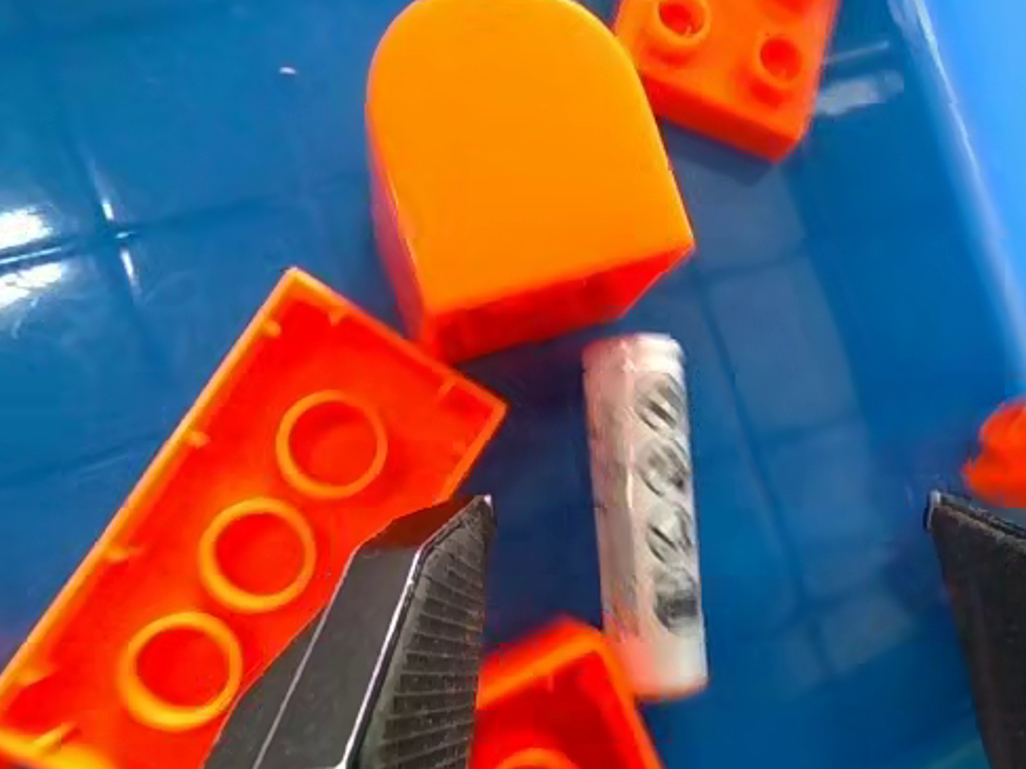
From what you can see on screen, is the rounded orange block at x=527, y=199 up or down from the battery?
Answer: Up.
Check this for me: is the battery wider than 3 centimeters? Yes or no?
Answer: No.
